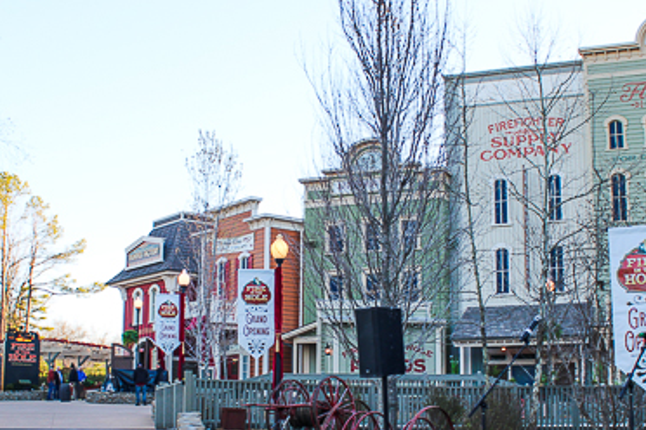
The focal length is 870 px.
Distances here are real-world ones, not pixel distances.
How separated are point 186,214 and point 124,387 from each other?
810cm

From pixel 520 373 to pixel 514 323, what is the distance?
2.49 m

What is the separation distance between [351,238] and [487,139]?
14669 millimetres

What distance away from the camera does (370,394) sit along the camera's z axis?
18.5 m

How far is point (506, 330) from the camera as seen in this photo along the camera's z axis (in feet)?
91.0

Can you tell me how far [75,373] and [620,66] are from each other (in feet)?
88.2

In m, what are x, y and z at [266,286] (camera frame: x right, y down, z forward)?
(-1.10, 1.42, 16.98)

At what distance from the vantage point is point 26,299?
44.1 metres

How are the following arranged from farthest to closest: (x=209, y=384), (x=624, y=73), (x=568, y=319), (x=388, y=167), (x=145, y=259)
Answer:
1. (x=145, y=259)
2. (x=624, y=73)
3. (x=568, y=319)
4. (x=209, y=384)
5. (x=388, y=167)

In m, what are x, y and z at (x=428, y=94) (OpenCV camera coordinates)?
(1.76, -2.01, 14.79)

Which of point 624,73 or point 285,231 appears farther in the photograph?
point 285,231

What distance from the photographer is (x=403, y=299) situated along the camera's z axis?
15.5m

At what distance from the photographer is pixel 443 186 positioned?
16171 millimetres

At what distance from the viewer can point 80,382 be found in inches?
1544

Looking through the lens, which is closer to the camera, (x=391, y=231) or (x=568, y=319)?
(x=391, y=231)

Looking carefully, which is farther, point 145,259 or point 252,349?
point 145,259

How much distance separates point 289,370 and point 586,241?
19.6 meters

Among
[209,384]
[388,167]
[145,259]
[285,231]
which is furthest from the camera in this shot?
[145,259]

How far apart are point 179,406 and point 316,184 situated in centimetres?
683

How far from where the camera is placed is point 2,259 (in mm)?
42858

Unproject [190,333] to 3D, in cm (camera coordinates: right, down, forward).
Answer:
(-530, 476, 3454)

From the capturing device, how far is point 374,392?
59.8 ft

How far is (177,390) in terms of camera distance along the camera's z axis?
65.8ft
